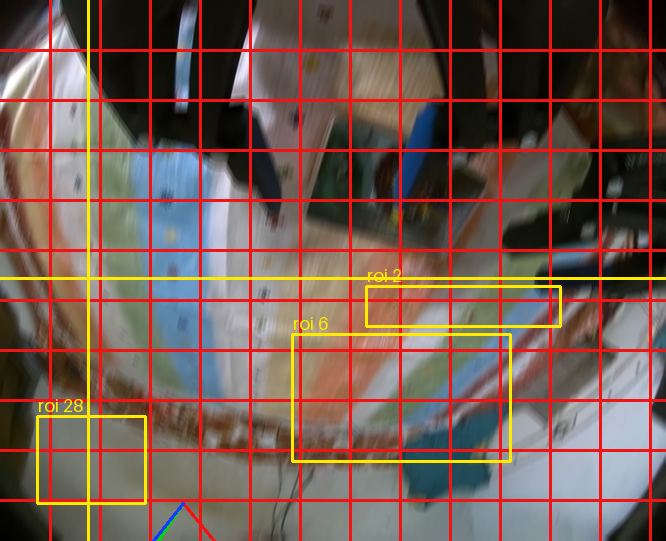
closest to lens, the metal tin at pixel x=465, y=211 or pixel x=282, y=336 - the metal tin at pixel x=465, y=211
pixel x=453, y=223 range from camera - 224mm
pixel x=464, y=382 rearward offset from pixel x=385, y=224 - 281mm
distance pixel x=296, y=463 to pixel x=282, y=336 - 752mm
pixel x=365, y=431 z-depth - 674mm
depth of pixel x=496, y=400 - 623mm
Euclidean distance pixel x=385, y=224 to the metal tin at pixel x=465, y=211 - 79mm
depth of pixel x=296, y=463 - 772mm
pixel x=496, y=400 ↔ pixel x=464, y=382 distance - 273mm
